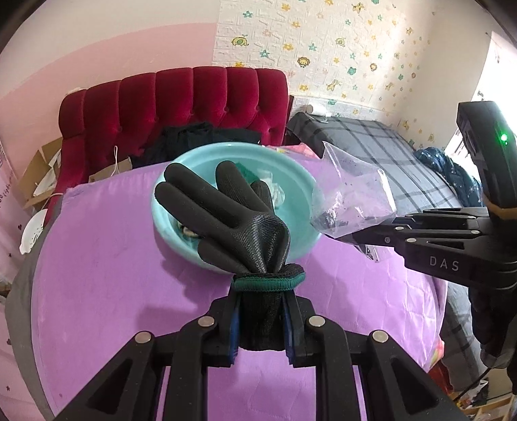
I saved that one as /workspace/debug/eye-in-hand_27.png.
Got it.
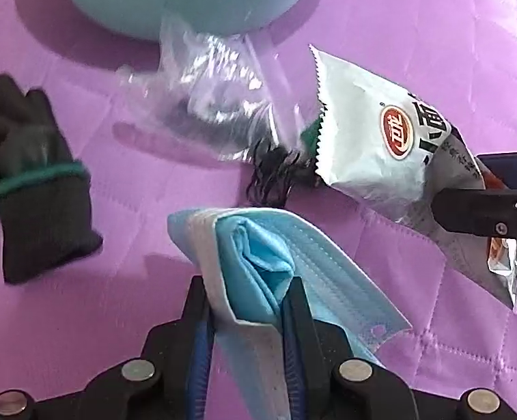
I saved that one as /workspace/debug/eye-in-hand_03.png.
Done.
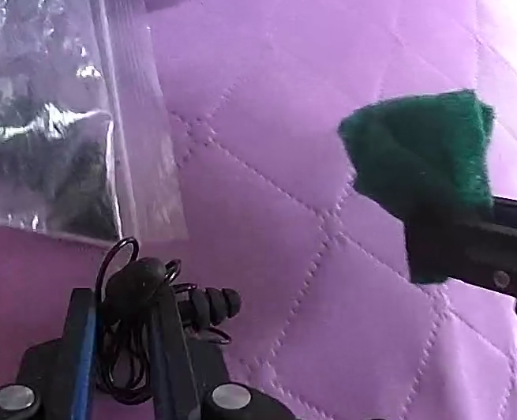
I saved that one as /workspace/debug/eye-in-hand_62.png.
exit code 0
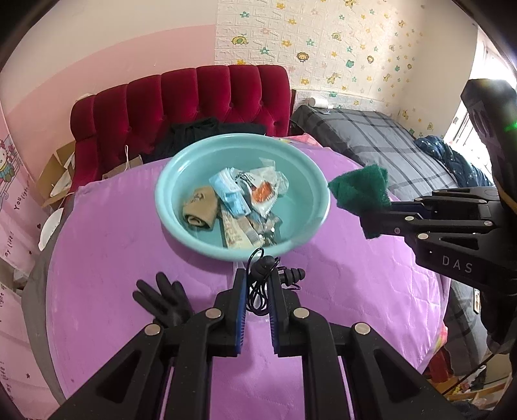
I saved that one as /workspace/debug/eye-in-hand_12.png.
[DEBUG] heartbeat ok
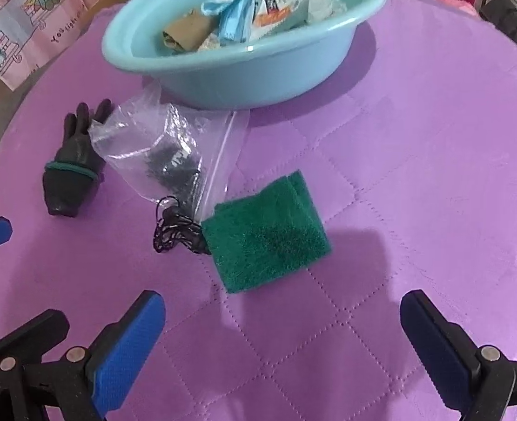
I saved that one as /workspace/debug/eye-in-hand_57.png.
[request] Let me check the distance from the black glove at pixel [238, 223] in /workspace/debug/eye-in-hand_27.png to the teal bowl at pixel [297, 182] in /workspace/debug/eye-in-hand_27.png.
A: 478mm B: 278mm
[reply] B
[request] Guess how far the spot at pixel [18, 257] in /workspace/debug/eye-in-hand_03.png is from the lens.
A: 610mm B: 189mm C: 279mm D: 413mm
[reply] B
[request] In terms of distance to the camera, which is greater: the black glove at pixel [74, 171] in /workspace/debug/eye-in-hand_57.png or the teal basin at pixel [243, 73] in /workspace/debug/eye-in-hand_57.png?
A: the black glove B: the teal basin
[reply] A
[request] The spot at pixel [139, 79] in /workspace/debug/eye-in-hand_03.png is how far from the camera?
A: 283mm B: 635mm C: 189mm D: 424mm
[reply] C
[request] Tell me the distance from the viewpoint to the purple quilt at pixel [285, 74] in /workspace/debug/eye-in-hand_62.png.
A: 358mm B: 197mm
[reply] B
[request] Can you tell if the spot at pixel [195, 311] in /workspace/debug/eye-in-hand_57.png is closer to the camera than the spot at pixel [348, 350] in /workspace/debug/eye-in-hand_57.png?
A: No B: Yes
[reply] A
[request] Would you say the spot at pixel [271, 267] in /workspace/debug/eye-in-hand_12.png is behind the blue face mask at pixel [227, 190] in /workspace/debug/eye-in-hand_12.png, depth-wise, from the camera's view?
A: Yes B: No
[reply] B
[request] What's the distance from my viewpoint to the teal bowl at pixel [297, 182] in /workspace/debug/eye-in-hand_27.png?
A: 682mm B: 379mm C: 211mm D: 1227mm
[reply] B
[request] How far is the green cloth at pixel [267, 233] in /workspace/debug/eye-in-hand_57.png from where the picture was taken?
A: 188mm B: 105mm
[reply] A
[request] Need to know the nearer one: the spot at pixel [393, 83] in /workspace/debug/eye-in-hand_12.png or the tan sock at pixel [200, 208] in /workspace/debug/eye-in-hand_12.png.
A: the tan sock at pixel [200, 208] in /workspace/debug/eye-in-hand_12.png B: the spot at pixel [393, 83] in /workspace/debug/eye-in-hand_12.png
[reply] A
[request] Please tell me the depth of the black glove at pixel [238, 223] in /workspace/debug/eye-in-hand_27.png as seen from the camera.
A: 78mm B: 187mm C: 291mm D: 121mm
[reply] D
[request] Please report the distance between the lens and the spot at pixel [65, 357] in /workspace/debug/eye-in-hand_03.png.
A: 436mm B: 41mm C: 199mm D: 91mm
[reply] C
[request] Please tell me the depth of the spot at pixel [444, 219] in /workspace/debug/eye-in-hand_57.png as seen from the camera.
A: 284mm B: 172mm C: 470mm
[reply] B
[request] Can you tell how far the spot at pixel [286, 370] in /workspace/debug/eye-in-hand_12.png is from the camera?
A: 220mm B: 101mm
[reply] A
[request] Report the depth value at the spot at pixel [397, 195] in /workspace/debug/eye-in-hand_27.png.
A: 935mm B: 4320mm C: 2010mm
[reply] A
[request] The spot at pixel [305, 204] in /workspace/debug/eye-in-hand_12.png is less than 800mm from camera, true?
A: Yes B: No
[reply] A
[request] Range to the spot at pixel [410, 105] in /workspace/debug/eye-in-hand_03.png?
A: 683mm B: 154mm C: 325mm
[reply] B
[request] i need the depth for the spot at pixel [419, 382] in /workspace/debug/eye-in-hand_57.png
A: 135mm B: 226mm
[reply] A
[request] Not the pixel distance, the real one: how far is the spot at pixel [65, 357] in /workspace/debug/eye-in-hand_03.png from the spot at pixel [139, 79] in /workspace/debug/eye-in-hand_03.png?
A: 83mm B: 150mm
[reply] B
